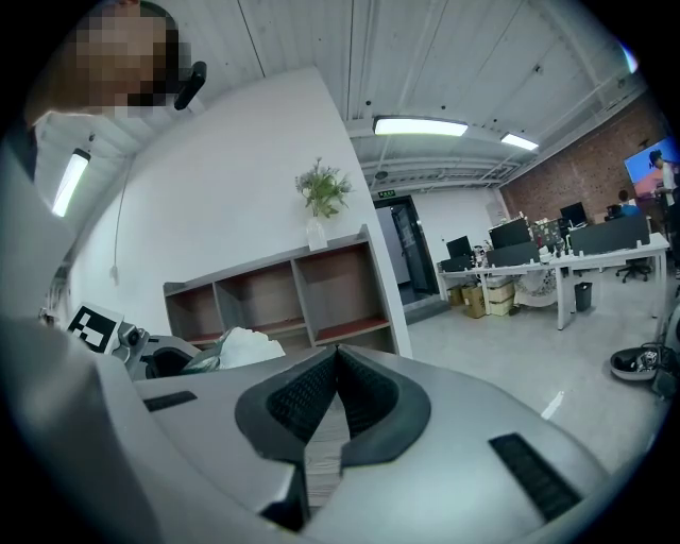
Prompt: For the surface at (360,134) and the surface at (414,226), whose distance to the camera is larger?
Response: surface at (414,226)

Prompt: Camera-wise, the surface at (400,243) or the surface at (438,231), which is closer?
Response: surface at (438,231)

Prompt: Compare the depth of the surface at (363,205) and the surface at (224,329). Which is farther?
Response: surface at (363,205)

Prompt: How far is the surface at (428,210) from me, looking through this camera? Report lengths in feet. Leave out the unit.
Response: 11.3

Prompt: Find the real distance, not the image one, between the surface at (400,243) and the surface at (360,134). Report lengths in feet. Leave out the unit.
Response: 9.5

